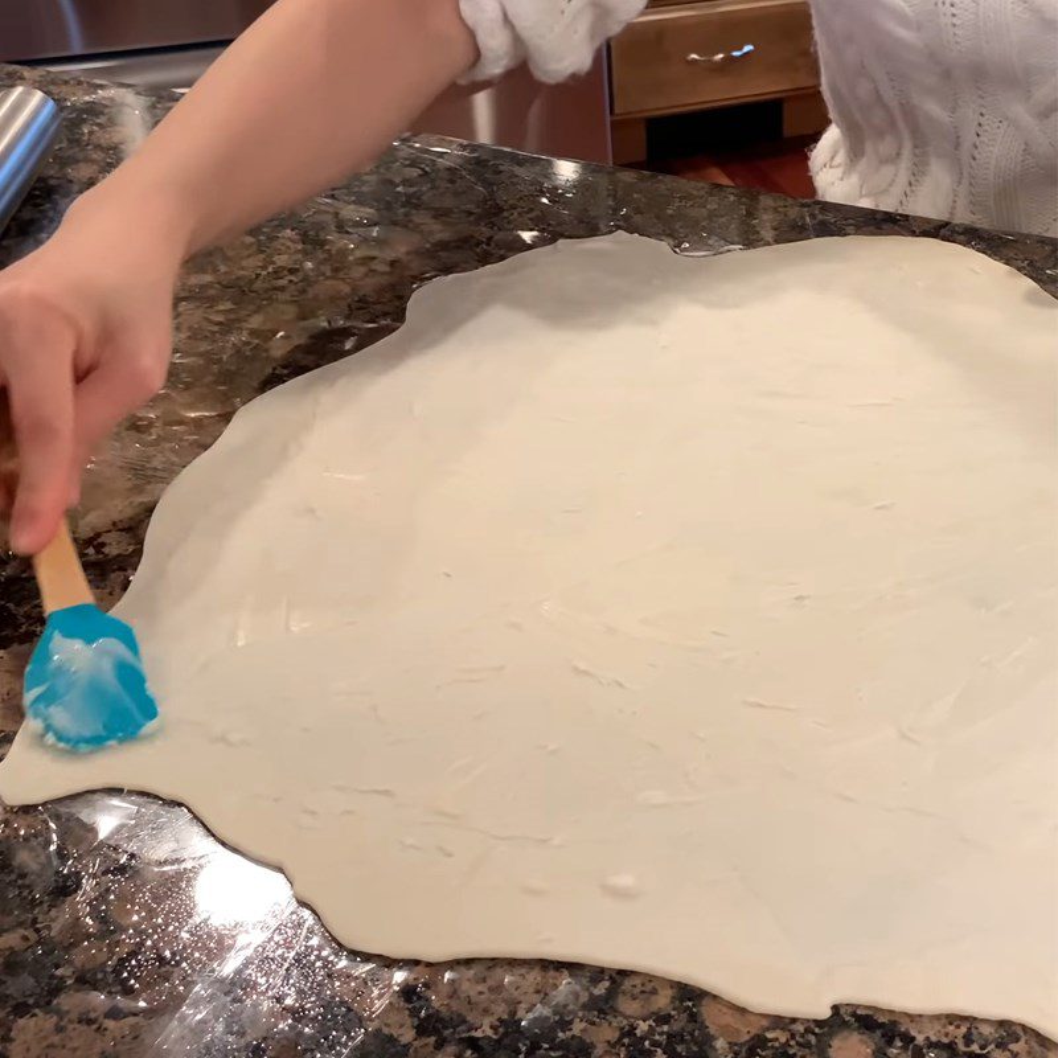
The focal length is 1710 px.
the spatula wooden handle at pixel (61, 574) grip opening ... 0.8 inches.
the blue silicone spatula at pixel (83, 661) grip opening ... 1.9 inches.
